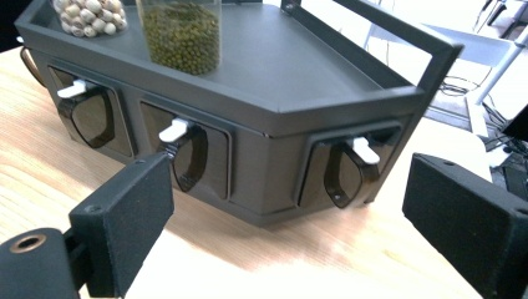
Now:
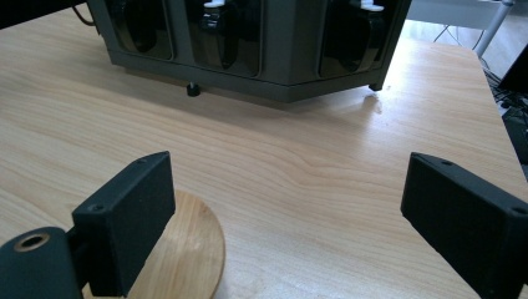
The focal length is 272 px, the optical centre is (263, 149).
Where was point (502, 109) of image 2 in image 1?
[504, 153]
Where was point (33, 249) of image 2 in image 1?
on the gripper
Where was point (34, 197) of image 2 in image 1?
out of view
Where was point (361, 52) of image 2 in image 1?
[349, 196]
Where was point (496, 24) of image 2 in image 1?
[506, 63]
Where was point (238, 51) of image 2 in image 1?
[204, 172]
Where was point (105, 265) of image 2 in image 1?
on the gripper
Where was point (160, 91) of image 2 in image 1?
hidden
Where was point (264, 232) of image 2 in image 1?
out of view
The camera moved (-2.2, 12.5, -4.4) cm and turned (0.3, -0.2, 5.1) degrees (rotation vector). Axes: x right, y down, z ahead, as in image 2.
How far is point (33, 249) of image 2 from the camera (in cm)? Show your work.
In image 1: it moves with the camera, so can't triangulate
Estimated depth: about 5.4 cm
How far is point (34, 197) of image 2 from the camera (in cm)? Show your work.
In image 1: out of view, so can't triangulate
Estimated depth: about 22.7 cm
